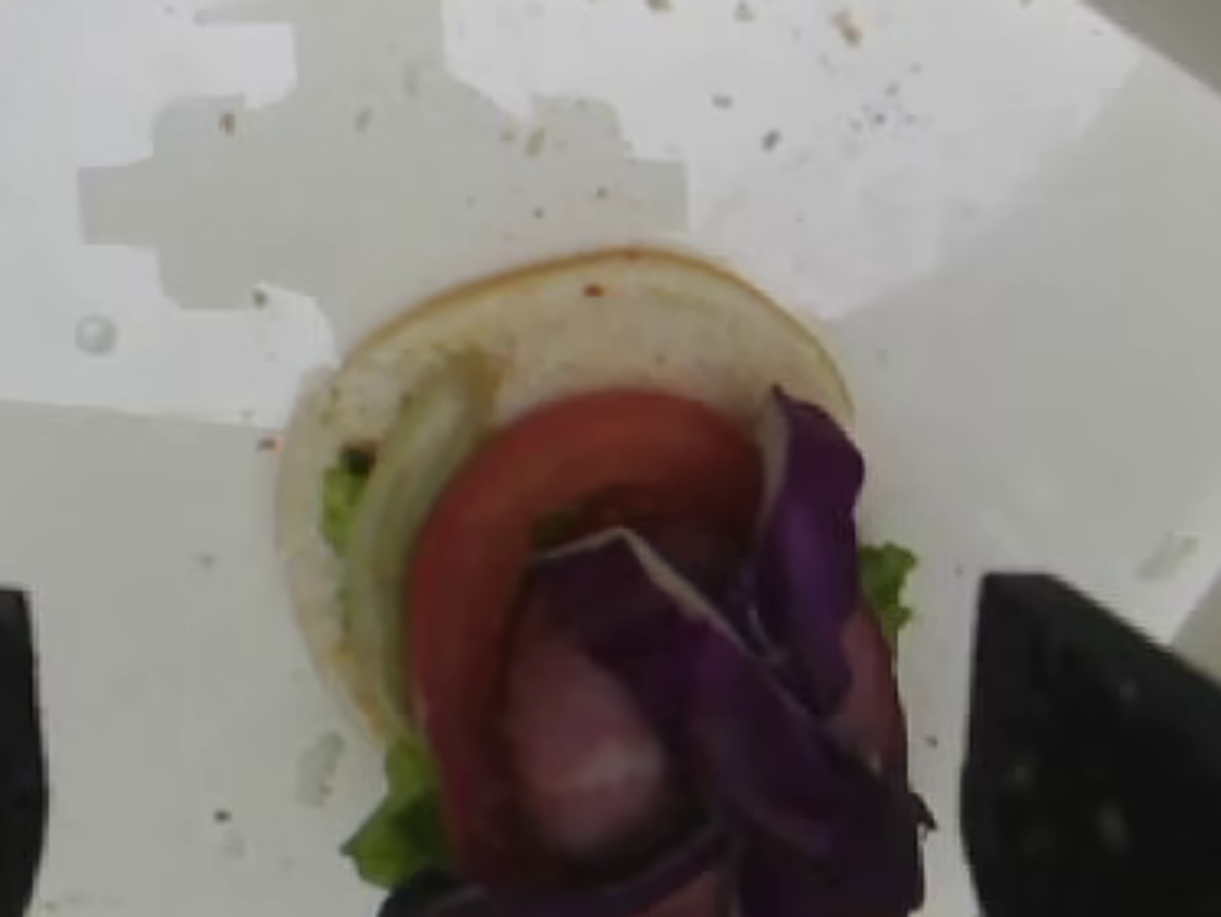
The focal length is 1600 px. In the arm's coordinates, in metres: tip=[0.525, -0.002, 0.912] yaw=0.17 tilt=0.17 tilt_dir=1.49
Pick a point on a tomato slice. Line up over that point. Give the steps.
Tomato slice: pixel (563, 497)
Where the gripper would land: (464, 372)
Offset right in the picture ~ 0.013 m
Offset up in the picture ~ -0.014 m
Picture right, in the arm's axes = (cos(yaw), sin(yaw)) = (cos(0.17), sin(0.17)) = (0.986, 0.169)
Picture up, in the arm's axes = (-sin(yaw), cos(yaw)) = (-0.169, 0.986)
Move = offset right * picture right + offset up * picture up = 0.013 * (0.986, 0.169) + (-0.014) * (-0.169, 0.986) = (0.015, -0.012) m
New position = tip + move = (0.525, -0.002) + (0.015, -0.012) = (0.540, -0.014) m
Distance to move = sqrt(0.015**2 + (-0.012)**2) = 0.019 m
Lined up before moving (within 0.02 m)? 0.019 < 0.02, so yes
